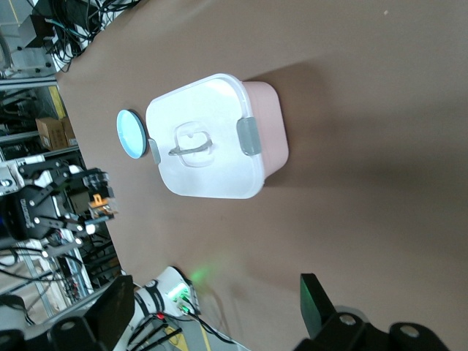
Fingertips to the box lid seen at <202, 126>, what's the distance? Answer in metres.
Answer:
0.434 metres
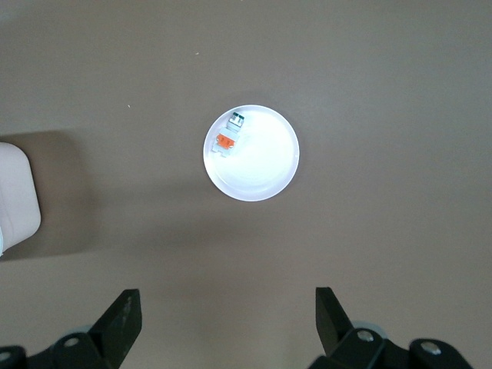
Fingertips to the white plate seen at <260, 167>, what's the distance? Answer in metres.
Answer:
0.438 metres
